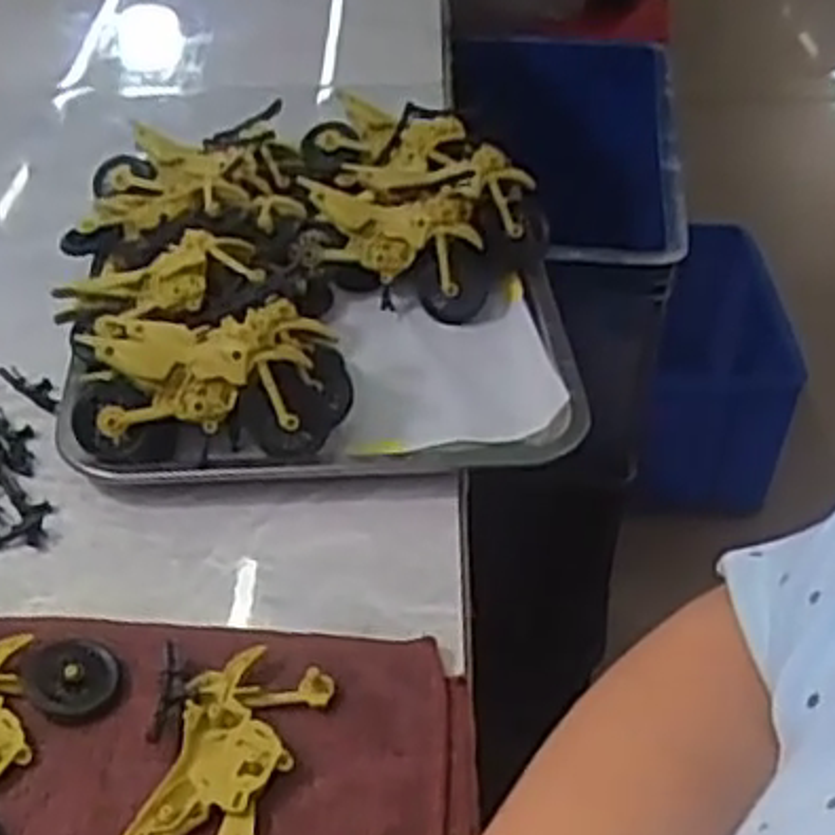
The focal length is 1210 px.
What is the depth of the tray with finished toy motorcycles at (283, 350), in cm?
68.1
